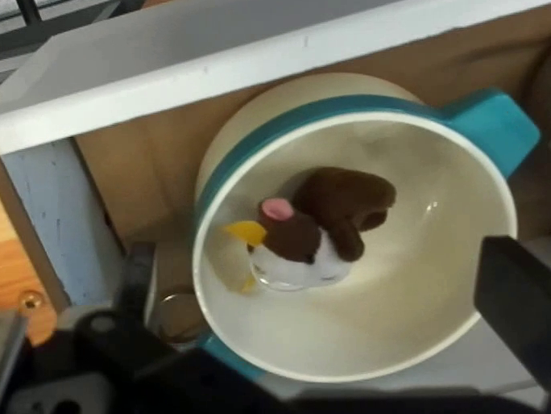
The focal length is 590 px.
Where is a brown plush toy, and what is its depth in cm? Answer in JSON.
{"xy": [305, 242], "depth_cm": 24.2}
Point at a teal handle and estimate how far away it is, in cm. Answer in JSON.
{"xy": [487, 117], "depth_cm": 20.4}
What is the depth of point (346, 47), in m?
0.172
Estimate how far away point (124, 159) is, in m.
0.264
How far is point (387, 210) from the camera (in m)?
0.246
